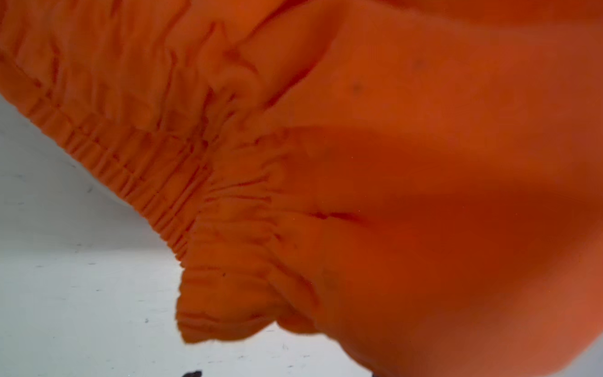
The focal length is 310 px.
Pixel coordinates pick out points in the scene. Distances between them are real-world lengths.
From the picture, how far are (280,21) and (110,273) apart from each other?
0.395 feet

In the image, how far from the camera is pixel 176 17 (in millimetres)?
73

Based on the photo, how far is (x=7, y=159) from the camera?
0.111m

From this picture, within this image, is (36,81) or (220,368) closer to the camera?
(36,81)

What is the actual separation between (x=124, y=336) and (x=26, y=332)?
0.131ft

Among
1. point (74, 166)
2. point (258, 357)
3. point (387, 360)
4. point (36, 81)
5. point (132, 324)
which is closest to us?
point (387, 360)

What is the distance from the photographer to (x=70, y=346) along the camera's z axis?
13.2cm

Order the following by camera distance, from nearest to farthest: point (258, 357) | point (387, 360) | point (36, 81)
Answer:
1. point (387, 360)
2. point (36, 81)
3. point (258, 357)

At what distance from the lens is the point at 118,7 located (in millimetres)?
73

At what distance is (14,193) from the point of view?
113 millimetres

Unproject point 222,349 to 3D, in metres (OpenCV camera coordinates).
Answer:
(-0.041, 0.078, 0.151)

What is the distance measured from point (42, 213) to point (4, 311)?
4.6 centimetres

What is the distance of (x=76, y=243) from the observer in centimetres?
12.3

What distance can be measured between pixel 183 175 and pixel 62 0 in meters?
0.051

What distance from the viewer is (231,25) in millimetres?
72

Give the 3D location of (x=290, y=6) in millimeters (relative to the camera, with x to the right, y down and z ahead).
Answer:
(-3, -39, 73)

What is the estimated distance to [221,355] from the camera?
0.152 metres

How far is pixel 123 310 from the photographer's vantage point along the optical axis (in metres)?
0.134

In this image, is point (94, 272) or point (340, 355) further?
point (340, 355)

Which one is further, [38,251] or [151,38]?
[38,251]

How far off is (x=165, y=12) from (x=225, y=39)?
0.048ft

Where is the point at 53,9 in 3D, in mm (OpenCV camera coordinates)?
(-60, -40, 75)

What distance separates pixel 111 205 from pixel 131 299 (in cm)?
4.2
